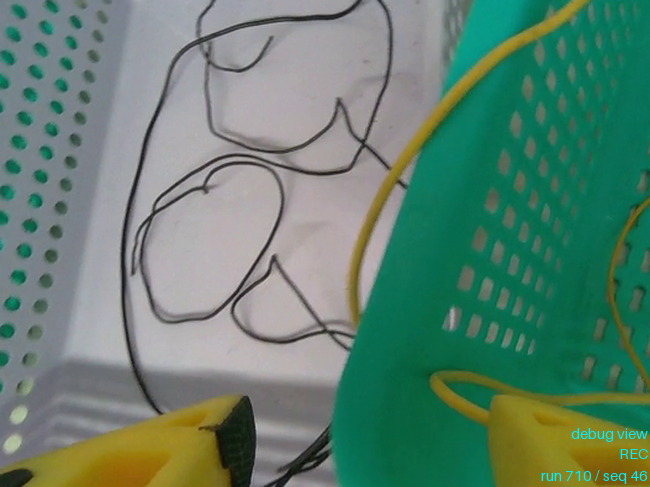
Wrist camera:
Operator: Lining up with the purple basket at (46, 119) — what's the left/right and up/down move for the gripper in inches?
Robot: left 7.4, up 0.5
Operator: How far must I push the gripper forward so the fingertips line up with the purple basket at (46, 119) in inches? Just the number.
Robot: 8.5
